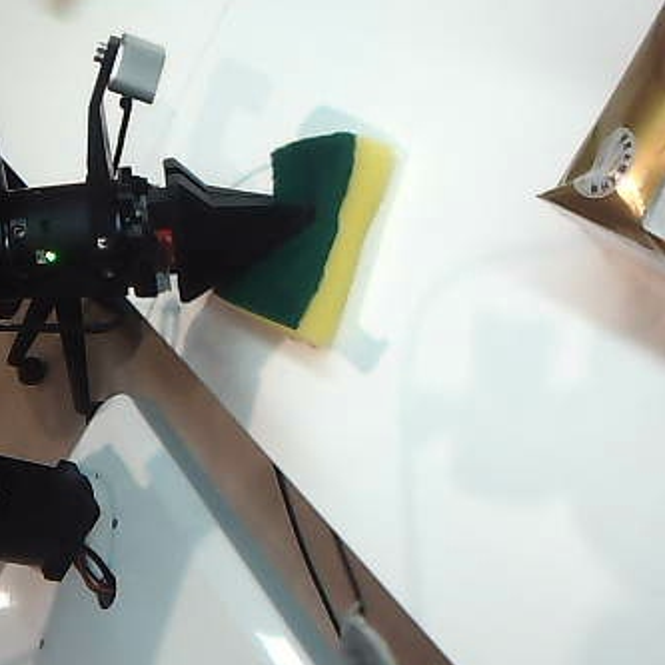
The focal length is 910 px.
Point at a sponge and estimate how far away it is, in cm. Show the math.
Position in the image: (336, 172)
Opposite edges: (272, 322), (347, 134)
Size in the image = √((347 − 272)² + (322 − 134)²) = 202 px
Real size ≈ 10.5 cm
Depth = focal length × real size / size in the image = 910 × 10.5 / 202 = 47.3 cm
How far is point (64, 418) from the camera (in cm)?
226.8
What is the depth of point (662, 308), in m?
0.326
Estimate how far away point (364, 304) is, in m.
0.439
